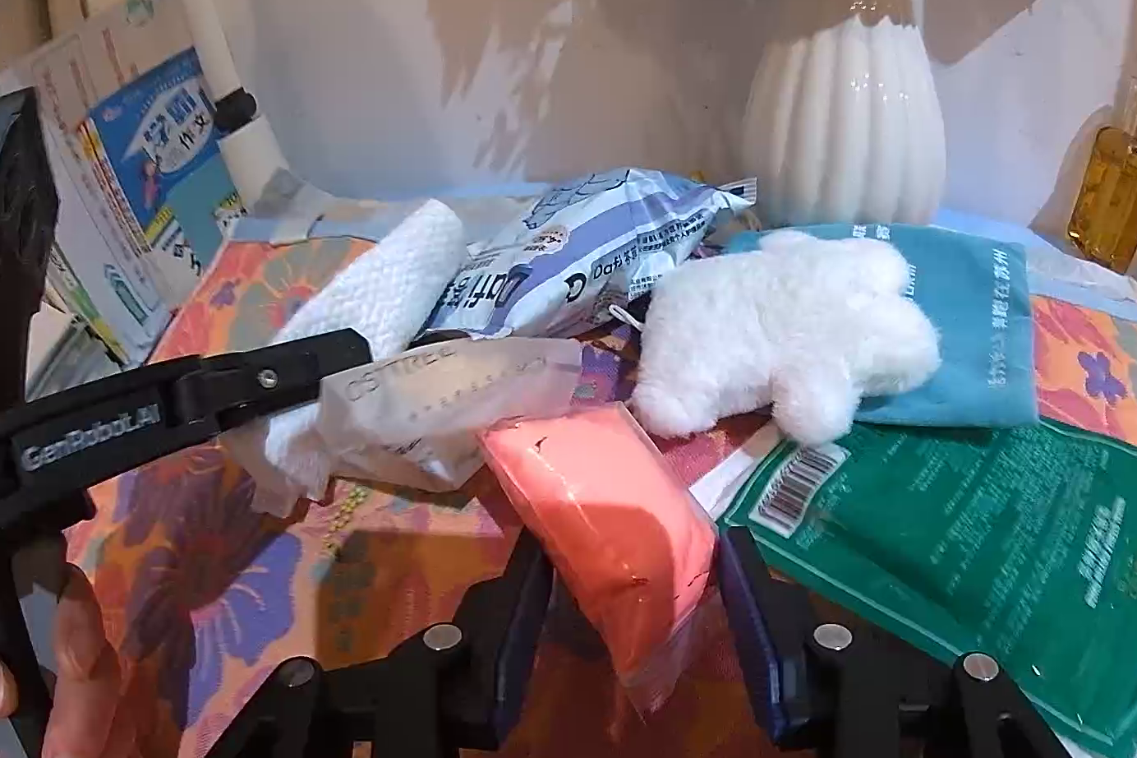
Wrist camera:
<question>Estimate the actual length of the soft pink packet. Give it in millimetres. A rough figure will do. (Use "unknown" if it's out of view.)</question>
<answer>About 63 millimetres.</answer>
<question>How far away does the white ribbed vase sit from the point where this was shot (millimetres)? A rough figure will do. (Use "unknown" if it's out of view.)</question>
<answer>About 151 millimetres.</answer>
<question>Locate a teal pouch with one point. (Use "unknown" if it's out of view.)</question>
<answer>(982,321)</answer>
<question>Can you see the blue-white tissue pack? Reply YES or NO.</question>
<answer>YES.</answer>
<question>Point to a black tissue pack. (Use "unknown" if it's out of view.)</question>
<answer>unknown</answer>
